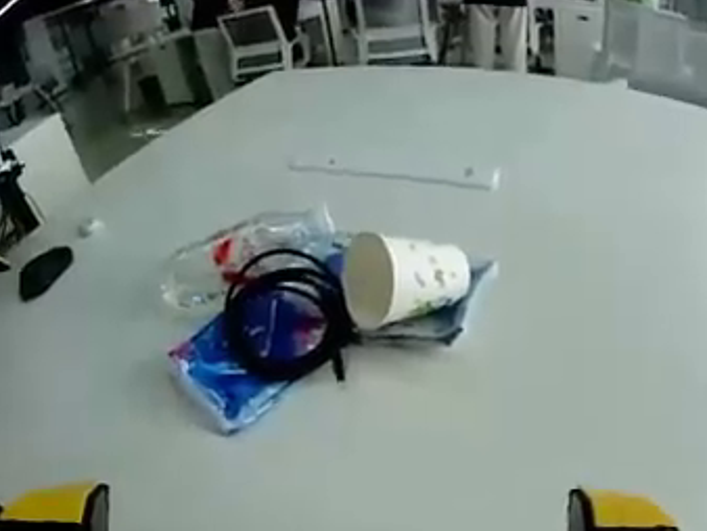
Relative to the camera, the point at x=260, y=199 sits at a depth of 58cm.
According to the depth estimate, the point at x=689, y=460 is 22cm from the camera.
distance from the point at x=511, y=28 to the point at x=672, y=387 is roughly 268cm
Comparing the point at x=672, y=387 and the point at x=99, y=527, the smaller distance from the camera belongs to the point at x=99, y=527.
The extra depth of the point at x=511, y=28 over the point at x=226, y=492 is 206cm.
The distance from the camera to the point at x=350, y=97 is 89cm.
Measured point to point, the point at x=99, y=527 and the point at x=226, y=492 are 21cm apart.
